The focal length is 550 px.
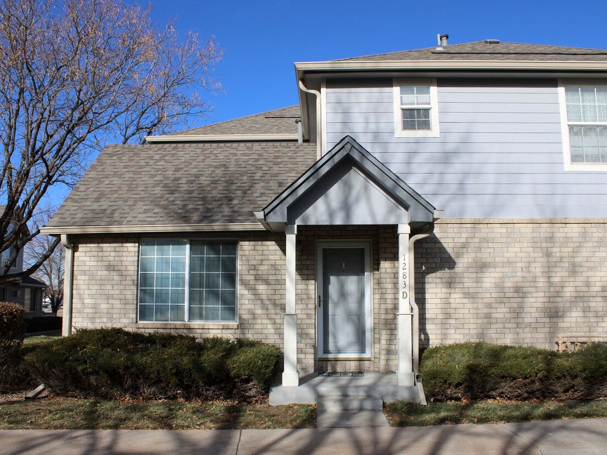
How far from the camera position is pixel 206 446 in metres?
6.37

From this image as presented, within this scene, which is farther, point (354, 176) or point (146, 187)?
point (146, 187)

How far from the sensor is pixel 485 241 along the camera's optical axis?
32.3 feet

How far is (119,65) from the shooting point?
18276 millimetres

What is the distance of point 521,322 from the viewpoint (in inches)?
381

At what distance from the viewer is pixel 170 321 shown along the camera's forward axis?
1009 centimetres

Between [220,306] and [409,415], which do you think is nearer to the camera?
[409,415]

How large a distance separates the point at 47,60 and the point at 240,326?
11.5 metres

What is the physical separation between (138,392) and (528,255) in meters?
6.99

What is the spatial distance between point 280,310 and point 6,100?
1202 cm

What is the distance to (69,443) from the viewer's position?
6439mm

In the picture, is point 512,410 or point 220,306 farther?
point 220,306

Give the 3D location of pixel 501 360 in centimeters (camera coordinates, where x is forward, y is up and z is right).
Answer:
(817, -198, 294)

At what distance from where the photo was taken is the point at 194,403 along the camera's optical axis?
8.13 m

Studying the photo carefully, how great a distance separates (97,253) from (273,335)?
3637 mm

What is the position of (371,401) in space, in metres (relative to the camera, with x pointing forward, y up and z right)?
(7.98, -2.53, 0.98)

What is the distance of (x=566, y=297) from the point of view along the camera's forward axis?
9.77 m

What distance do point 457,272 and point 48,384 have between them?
7.00 m

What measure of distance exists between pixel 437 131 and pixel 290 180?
294cm

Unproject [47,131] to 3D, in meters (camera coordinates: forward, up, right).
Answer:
(17.36, 3.03, -8.11)

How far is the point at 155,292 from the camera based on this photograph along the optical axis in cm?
1017
